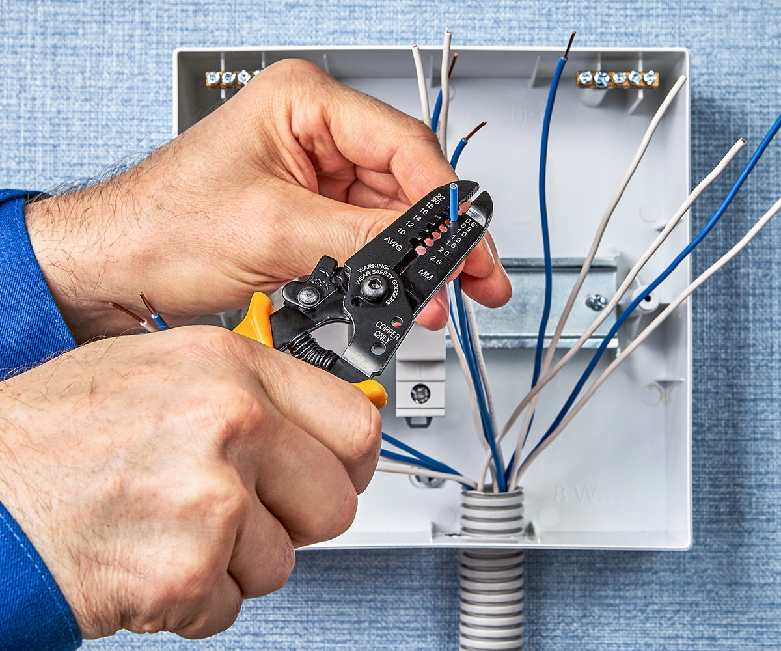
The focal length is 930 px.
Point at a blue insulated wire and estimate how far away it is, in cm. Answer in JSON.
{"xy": [543, 222], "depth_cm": 36.0}
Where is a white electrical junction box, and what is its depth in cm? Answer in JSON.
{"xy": [583, 175], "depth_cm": 38.5}
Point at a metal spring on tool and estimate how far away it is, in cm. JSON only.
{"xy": [312, 351], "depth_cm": 27.8}
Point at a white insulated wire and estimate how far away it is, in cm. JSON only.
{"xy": [601, 234], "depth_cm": 34.8}
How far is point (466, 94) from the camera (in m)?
0.387
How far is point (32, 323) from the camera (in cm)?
32.3
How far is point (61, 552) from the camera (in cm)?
23.6
